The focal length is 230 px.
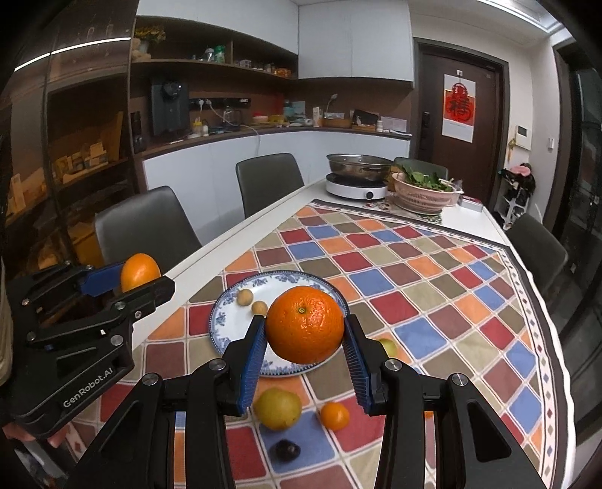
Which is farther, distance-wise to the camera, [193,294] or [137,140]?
[137,140]

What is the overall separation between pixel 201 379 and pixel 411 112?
2.296 m

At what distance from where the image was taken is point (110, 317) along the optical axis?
3.32 inches

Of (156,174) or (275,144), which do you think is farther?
(275,144)

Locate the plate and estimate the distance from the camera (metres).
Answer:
(226, 320), 0.340 metres

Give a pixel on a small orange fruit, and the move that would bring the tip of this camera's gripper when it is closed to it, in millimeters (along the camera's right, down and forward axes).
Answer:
(334,415), offset (30, 127, 74)

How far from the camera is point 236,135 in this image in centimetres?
113.9

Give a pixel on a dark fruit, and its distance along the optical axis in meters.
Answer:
(287, 450), 0.171 meters

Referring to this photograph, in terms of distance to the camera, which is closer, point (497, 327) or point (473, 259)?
point (497, 327)

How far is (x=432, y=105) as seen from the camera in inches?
63.85

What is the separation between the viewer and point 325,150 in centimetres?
190.6

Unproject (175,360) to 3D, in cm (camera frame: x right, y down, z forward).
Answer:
(-18.7, 14.7, 27.5)

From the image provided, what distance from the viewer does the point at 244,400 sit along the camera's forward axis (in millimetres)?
63

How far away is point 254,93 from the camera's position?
1622mm

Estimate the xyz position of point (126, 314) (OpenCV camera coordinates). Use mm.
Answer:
(-93, 29, 93)

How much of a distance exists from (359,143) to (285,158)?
1.039 m

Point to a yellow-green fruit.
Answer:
(277, 409)

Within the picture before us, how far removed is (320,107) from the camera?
193.7cm

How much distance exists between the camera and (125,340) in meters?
0.077

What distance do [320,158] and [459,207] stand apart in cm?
140.8

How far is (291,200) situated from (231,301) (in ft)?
1.733
